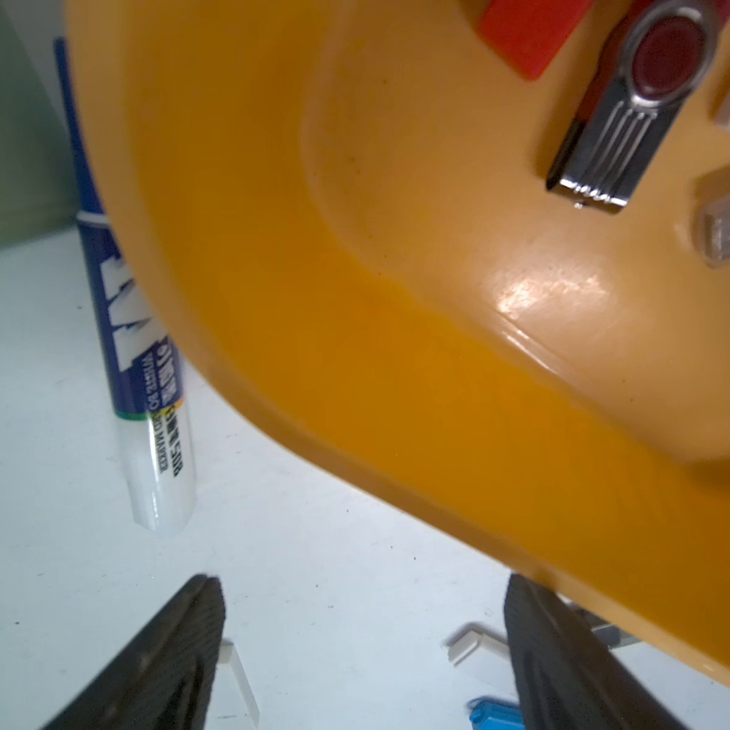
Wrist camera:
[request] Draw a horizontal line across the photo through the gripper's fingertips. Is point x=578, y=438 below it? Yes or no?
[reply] no
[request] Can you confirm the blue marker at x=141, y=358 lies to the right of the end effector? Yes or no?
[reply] no
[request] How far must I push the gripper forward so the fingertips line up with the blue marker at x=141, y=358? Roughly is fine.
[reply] 4 centimetres
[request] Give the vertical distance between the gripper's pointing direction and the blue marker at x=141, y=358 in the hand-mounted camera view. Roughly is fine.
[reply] up 4 centimetres
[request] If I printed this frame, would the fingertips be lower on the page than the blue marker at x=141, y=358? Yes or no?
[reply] yes
